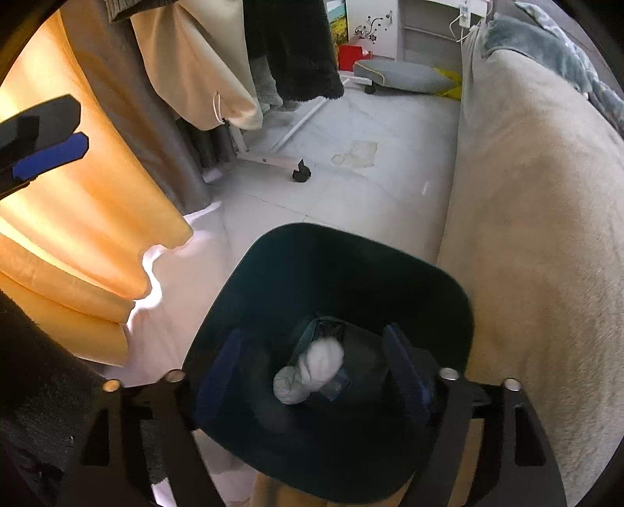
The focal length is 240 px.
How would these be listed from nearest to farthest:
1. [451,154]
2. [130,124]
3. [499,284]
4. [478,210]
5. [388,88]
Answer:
[499,284], [478,210], [130,124], [451,154], [388,88]

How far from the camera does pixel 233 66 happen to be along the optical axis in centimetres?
26.3

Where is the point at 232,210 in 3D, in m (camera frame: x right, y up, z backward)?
(-0.219, 0.144, -0.625)

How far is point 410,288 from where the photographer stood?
232 millimetres

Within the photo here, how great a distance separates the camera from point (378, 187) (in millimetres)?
601

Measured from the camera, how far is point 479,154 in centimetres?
30.3

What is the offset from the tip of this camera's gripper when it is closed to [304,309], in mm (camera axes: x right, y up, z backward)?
(-13, -46, -291)

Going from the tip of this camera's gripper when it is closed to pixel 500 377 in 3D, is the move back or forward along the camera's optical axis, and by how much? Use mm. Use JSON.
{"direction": "back", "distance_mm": 35}

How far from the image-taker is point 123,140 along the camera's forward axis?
32.9 centimetres

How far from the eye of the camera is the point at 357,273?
268mm

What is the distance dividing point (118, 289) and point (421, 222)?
2.551ft

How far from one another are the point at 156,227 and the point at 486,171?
2.180ft

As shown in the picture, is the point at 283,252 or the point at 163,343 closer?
the point at 283,252

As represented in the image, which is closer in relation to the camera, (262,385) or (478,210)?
(478,210)

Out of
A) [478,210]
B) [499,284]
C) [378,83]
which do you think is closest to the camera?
[499,284]

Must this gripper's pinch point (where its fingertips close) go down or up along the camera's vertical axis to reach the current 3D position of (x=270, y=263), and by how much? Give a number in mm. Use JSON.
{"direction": "up", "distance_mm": 36}

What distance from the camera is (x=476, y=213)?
0.245 metres

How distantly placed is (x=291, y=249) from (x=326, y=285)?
0.343ft

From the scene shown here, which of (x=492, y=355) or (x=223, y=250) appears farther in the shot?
(x=223, y=250)

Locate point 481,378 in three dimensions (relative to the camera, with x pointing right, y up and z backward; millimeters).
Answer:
(111, -75, -113)

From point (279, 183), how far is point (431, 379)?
64.7 centimetres

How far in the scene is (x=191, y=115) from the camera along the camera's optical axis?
0.355 m

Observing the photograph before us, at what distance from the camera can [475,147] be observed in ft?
1.099

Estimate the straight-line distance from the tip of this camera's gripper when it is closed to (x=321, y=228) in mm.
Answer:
115

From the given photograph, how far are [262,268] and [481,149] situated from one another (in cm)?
39.6

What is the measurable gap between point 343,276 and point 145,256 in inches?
24.76

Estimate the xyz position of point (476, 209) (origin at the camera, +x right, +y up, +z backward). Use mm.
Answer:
(214, 69, -253)
